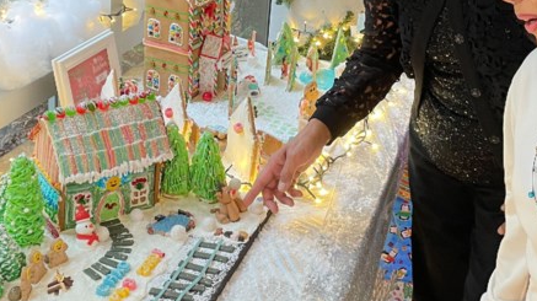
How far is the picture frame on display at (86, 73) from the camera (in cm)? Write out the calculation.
Endpoints: (54, 78), (119, 59)
Physical size: about 16.7 cm
Size in pixels = sqrt((119 - 54)^2 + (78 - 59)^2) = 68 px
Focal length: about 700 px
Distance = focal length * physical size / size in pixels = 700 * 16.7 / 68 = 171.9 cm
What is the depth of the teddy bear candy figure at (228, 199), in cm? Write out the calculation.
Endpoints: (230, 180), (230, 222)
Physical size: about 9.1 cm
Size in pixels = 222 - 180 = 42 px
Distance = focal length * physical size / size in pixels = 700 * 9.1 / 42 = 151.7 cm
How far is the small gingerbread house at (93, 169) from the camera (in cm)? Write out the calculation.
Endpoints: (32, 158), (166, 125)
Physical size: about 28.6 cm
Size in pixels = sqrt((166 - 32)^2 + (158 - 125)^2) = 138 px
Distance = focal length * physical size / size in pixels = 700 * 28.6 / 138 = 145.1 cm
